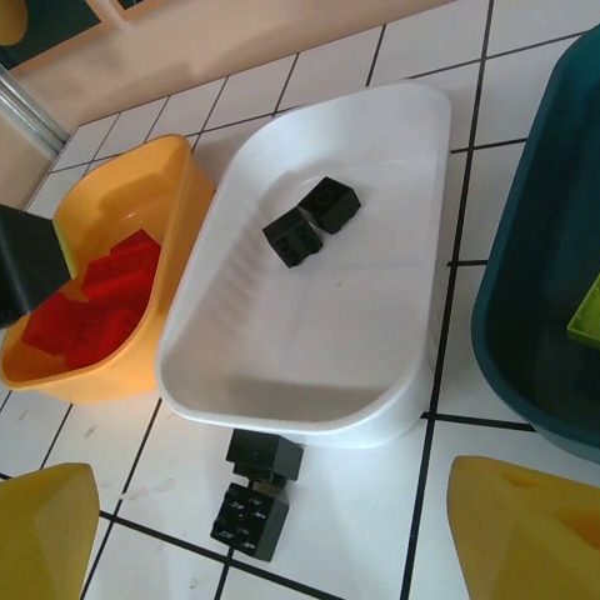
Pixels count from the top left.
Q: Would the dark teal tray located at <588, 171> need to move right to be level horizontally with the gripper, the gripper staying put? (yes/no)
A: No
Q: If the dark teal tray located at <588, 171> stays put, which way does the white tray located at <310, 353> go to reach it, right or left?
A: right
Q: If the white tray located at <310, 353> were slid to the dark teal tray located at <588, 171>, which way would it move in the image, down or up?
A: up
